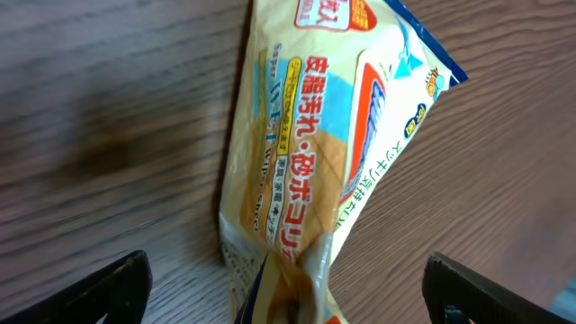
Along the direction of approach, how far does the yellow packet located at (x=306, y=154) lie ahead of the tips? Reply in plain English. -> Along the tool axis, the yellow packet located at (x=306, y=154) sits beyond the tool tip by 0.5 in.
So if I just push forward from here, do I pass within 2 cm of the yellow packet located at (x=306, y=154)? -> no
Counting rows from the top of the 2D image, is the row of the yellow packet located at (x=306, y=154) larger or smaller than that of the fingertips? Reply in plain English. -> The row number is smaller for the yellow packet located at (x=306, y=154).
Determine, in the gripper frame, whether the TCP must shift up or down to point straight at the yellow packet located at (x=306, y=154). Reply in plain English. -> In the tool frame, the vertical direction toward the yellow packet located at (x=306, y=154) is up.
